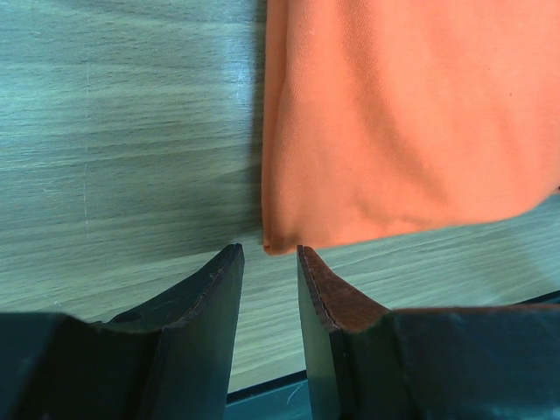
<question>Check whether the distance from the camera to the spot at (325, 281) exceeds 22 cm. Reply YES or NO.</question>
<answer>NO.</answer>
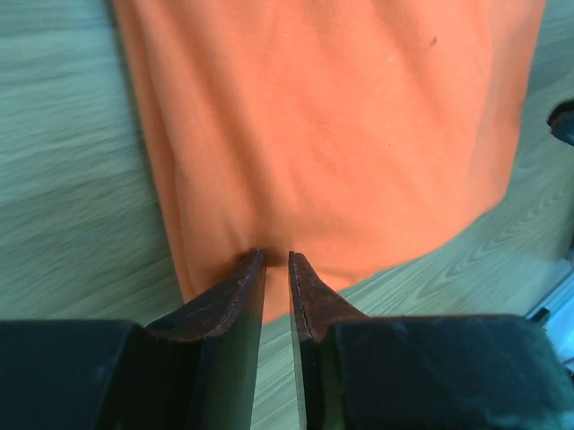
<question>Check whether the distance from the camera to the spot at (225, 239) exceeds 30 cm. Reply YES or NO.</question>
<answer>NO.</answer>
